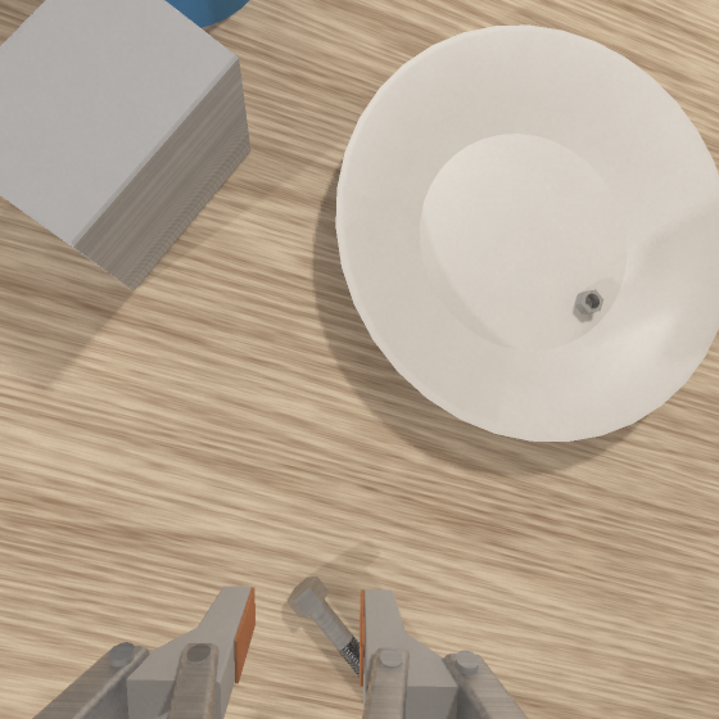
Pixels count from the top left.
To aim at the block, where should the TCP go, across and up or down? Roughly is fine.
=> 56 millimetres left and 123 millimetres up should do it.
How much reach is still needed along the approach axis to get level with the block? Roughly is fine.
=> Close to 40 millimetres.
What lateral offset do the fingertips have to make up to be aligned with the nut? Roughly is fine.
=> It's 117 millimetres right.
how much further does the gripper need to advance to be level with the nut
Roughly is fine.
=> Still 105 millimetres.
Would you say the plate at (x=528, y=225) is left or right of the gripper?
=> Looks like right.
how far to the bolt from gripper tips in each direction
Roughly is fine.
=> 1 millimetre right, 44 millimetres down and 51 millimetres forward in the gripper frame.
